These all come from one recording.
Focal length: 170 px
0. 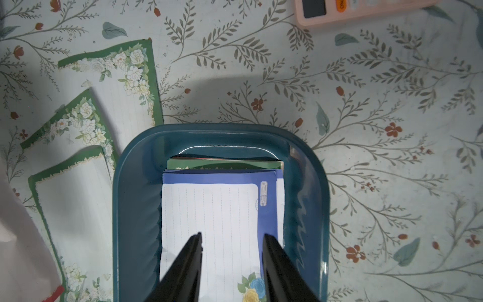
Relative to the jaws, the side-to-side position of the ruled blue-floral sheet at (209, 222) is 2.7 centimeters left.
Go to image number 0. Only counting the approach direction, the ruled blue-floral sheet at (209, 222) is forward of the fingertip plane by 6.4 centimeters.
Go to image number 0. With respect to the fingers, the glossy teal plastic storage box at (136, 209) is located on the left.
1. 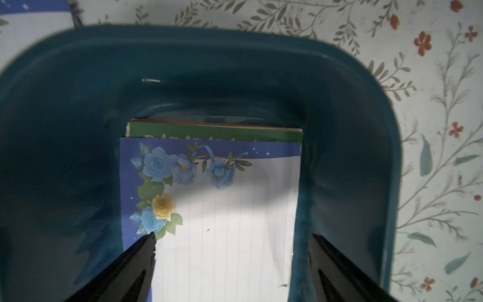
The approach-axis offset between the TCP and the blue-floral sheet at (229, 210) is 3.4 centimeters.
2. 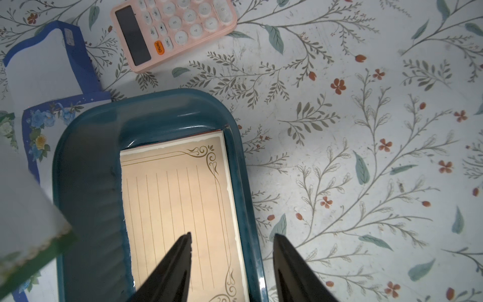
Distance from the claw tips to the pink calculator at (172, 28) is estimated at 22.5 centimeters.
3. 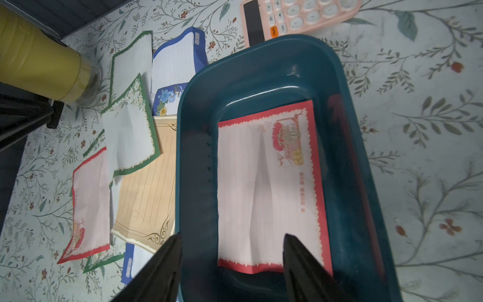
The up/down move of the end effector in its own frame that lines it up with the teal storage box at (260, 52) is 9.3 centimeters up.
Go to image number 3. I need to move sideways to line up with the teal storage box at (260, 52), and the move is 2.6 centimeters right.
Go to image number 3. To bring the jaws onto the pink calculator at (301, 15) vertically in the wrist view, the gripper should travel 13.3 centimeters up.
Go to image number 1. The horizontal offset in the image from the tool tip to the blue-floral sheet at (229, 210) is 0.4 centimeters left.
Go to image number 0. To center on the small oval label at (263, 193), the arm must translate right.
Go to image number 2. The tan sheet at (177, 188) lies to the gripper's left.
